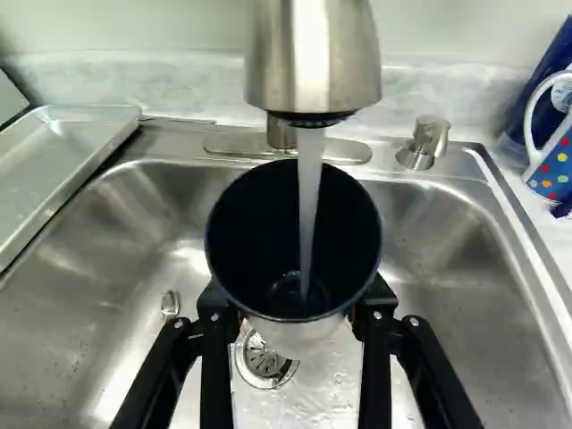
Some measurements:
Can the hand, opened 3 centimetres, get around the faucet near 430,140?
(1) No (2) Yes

(1) No

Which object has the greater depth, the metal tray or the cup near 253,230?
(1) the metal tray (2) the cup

(1) the metal tray

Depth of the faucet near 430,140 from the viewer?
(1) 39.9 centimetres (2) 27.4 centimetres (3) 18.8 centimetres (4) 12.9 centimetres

(2) 27.4 centimetres

